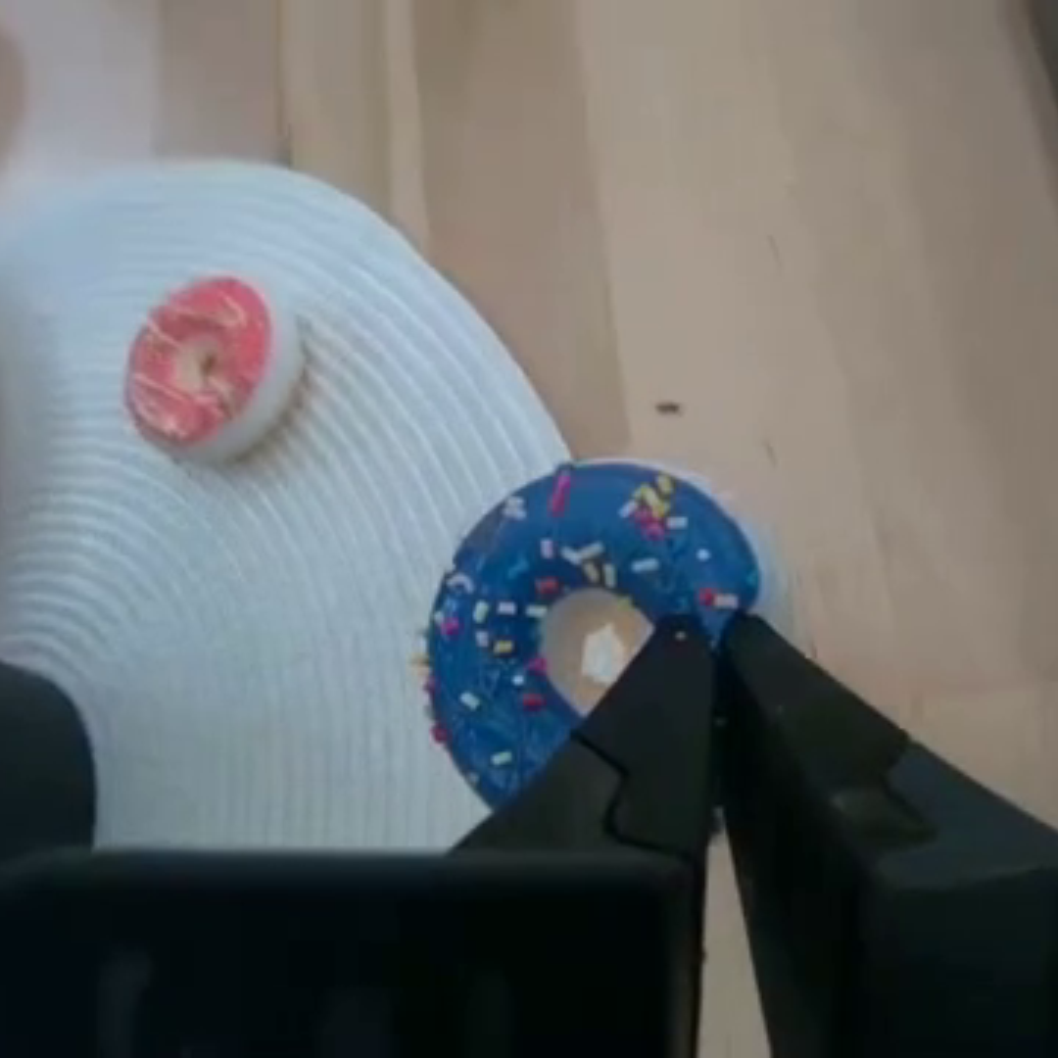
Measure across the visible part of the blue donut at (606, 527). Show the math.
True span ≈ 4.3 cm
Opposite edges: (430, 709), (706, 494)
Apparent span = √((706 − 430)² + (709 − 494)²) = 350 px
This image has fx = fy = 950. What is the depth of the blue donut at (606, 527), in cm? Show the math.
Distance = focal length × true span / apparent span = 950 × 4.3 / 350 = 11.7 cm
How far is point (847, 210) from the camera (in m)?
0.21
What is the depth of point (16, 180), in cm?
32.2
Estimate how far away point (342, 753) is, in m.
0.21
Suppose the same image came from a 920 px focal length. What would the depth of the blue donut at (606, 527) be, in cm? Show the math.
Distance = focal length × true span / apparent span = 920 × 4.3 / 350 = 11.3 cm
